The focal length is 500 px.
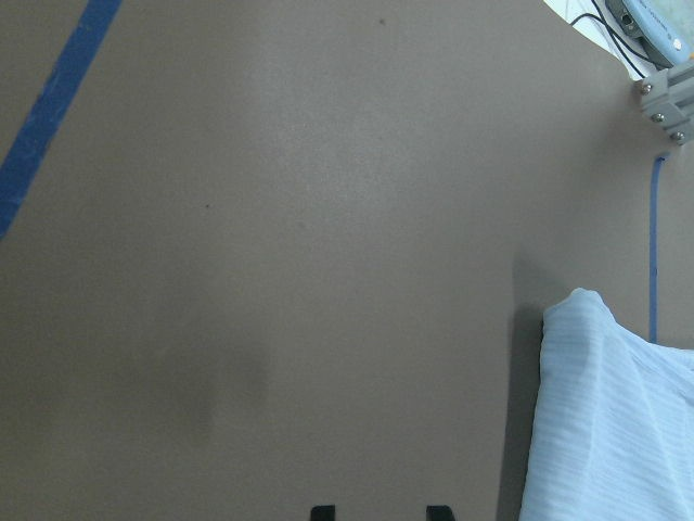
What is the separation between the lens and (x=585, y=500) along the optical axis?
28.5 centimetres

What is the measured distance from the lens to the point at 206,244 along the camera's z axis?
204 millimetres

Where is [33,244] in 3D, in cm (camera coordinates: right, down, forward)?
(-10.7, -0.6, 17.1)

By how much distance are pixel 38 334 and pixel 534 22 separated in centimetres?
37.0

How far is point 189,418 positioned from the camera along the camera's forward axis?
0.187 meters

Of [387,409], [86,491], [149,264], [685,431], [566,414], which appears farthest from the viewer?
[685,431]

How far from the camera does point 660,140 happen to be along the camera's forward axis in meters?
0.437

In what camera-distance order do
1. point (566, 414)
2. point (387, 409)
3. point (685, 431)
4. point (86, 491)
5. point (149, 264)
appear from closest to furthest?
point (86, 491) < point (149, 264) < point (387, 409) < point (566, 414) < point (685, 431)

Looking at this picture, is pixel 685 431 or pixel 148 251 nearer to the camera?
pixel 148 251

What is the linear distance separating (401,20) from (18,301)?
243 mm

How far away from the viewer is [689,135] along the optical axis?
433mm

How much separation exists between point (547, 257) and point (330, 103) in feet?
0.561

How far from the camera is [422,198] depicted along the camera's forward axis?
0.274m

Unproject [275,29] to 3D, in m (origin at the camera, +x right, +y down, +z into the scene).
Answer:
(-0.034, -0.112, 0.243)

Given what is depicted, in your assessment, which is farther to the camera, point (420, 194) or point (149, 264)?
point (420, 194)

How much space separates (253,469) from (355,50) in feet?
0.689

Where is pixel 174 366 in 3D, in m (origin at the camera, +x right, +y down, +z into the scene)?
(-0.065, 0.038, 0.188)

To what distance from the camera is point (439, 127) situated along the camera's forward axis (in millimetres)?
292

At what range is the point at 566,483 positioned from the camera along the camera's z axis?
25.5 cm

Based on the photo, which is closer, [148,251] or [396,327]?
[148,251]

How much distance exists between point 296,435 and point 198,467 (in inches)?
1.61

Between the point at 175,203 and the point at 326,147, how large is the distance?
0.081m

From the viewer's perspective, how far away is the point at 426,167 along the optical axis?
28.0cm
